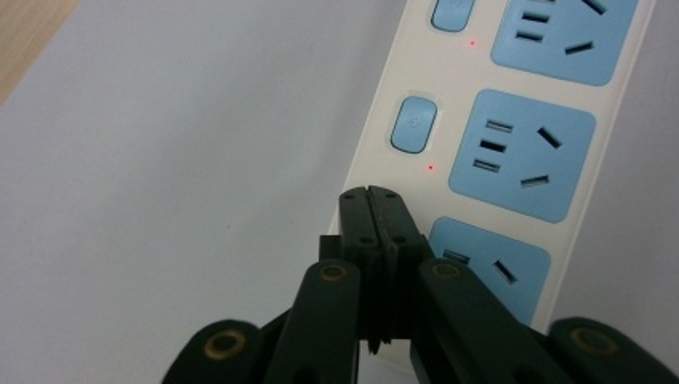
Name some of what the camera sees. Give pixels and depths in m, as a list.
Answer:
- blue switch (413,122): 0.113 m
- strip (385,184): 0.113 m

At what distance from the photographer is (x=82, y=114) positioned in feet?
0.603

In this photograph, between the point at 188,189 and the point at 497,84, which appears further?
the point at 188,189

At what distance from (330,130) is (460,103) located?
0.059 m

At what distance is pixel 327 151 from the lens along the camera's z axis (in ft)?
0.493

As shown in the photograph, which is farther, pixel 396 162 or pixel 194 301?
pixel 194 301

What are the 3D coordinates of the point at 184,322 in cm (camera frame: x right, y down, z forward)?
(-7.1, 5.9, 15.8)

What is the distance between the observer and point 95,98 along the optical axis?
183 millimetres

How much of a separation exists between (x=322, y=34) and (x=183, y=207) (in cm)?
10.3

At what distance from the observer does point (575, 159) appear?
0.101m

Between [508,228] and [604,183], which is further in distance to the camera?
[604,183]

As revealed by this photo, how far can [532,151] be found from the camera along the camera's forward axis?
104mm

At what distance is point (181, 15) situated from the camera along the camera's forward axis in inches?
6.89

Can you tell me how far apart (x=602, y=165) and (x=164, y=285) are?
19.0 centimetres

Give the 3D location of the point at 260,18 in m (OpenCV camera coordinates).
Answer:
(-0.038, -0.083, 0.164)

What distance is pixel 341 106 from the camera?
15.1 cm

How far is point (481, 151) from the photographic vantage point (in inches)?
4.21

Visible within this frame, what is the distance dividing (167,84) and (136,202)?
2.40 inches
